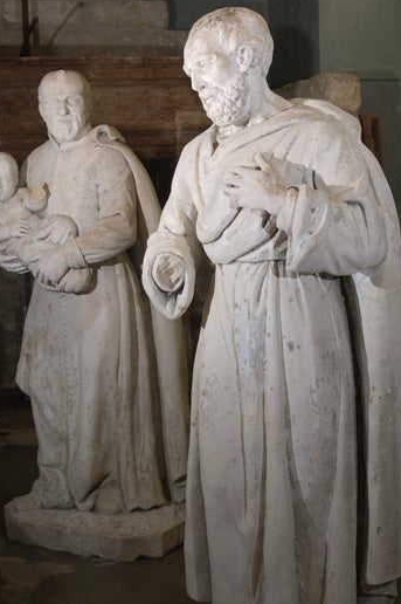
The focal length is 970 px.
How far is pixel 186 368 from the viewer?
15.5 feet

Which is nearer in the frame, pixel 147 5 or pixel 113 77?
pixel 113 77

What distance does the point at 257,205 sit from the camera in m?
2.78

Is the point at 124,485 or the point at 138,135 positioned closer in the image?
the point at 124,485

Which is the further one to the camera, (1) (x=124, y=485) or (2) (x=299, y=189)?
(1) (x=124, y=485)

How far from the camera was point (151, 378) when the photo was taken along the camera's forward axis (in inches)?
184

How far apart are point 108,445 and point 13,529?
0.63 meters

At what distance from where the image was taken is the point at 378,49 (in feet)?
26.2

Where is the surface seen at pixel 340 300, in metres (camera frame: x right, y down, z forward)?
(0.44, -0.01, 3.03)

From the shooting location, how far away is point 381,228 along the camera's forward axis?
9.34 feet

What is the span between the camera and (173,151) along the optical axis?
6078 millimetres

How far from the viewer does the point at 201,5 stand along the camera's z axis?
8581mm

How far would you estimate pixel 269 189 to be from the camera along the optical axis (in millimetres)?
2762

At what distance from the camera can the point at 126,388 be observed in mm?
4551

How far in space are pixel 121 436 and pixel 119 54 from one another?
441cm

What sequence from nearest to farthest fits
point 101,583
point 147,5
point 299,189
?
1. point 299,189
2. point 101,583
3. point 147,5

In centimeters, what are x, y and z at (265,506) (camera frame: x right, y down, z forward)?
(20, 63, 301)

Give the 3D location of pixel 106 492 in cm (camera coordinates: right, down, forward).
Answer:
(-45, 91, 463)

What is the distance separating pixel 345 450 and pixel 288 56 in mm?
6029

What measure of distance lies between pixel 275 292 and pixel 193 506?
0.79 meters

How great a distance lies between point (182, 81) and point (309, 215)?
3.48 metres

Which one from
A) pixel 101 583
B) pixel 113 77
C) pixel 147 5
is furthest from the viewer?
pixel 147 5

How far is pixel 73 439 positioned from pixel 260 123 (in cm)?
215
